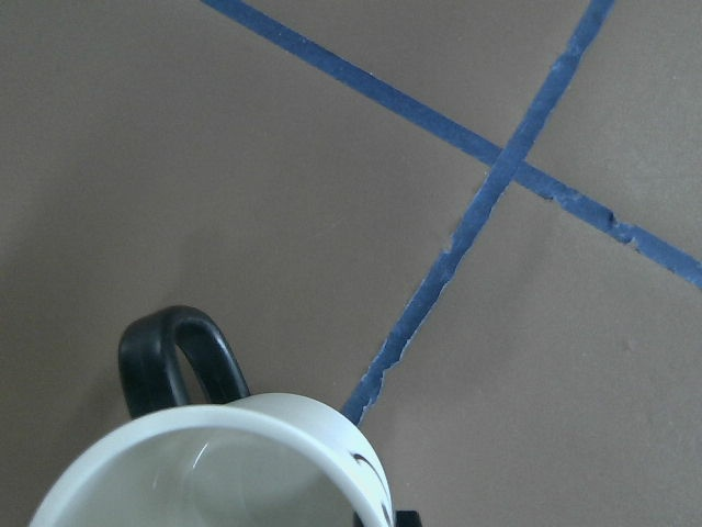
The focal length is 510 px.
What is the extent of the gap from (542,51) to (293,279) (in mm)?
150

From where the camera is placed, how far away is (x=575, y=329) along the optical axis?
20.8 centimetres

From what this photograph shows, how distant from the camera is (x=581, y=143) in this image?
219 millimetres

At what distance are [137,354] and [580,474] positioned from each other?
6.76 inches

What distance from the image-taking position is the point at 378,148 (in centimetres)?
22.3

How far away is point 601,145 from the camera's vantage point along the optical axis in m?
0.219

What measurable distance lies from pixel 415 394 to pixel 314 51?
0.158 m

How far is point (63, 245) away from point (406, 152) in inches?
6.16

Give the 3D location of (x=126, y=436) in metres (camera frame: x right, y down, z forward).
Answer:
(-0.051, 0.039, 0.116)

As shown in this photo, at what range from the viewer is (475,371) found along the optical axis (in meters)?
0.208

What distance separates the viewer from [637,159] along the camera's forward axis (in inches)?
8.54

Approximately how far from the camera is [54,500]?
113 mm

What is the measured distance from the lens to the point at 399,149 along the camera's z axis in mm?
223

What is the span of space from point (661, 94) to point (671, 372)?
11.9 centimetres

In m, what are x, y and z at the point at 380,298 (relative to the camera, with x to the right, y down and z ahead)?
(0.012, 0.014, 0.214)

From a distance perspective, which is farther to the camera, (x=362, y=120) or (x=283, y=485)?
(x=362, y=120)

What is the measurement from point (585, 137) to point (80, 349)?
0.235m

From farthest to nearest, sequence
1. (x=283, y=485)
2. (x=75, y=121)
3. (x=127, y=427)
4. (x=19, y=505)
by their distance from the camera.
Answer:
(x=75, y=121) → (x=19, y=505) → (x=283, y=485) → (x=127, y=427)

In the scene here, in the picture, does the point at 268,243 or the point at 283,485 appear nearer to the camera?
the point at 283,485

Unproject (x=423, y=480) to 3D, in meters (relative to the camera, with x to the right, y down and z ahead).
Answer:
(0.029, 0.086, 0.204)

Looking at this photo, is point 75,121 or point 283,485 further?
point 75,121

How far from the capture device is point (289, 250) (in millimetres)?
219

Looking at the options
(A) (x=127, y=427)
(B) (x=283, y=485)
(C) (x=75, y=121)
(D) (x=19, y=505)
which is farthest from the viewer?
(C) (x=75, y=121)
